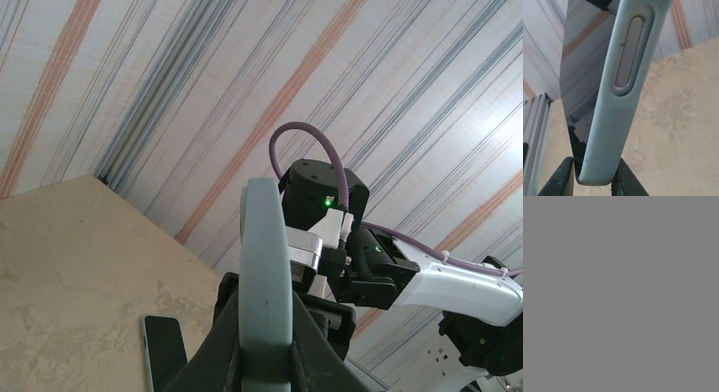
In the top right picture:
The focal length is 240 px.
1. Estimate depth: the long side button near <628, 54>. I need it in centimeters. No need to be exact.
Approximately 6 centimeters.
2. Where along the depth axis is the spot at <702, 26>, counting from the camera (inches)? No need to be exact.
Approximately 28 inches.
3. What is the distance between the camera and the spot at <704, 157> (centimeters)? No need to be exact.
Approximately 42 centimeters.
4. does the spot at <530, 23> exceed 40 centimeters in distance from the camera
Yes.
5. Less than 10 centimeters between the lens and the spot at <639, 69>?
Yes.
